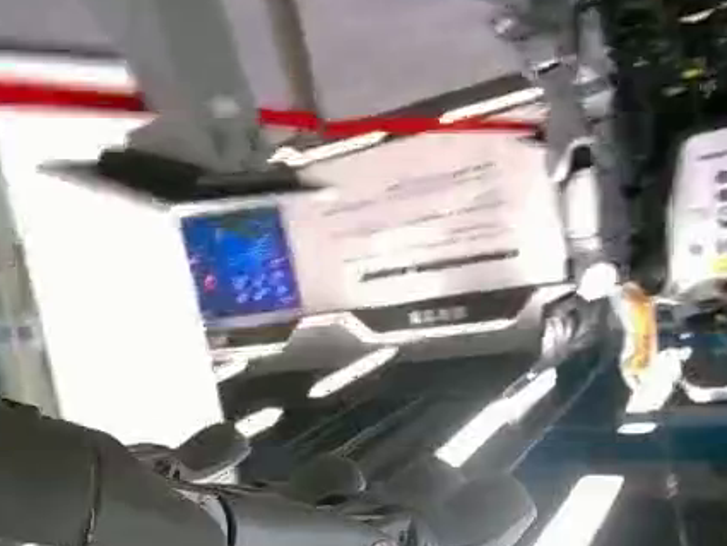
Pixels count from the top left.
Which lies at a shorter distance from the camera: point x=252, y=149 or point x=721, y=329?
point x=252, y=149
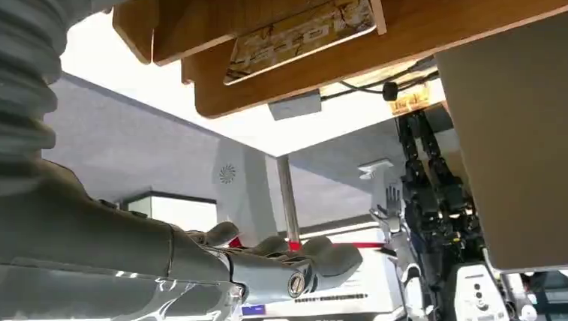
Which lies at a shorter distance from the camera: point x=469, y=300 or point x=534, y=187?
point x=534, y=187
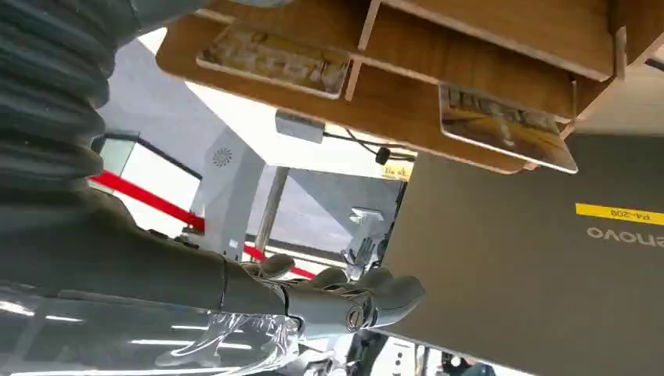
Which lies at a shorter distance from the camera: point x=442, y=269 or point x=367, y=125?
point x=367, y=125
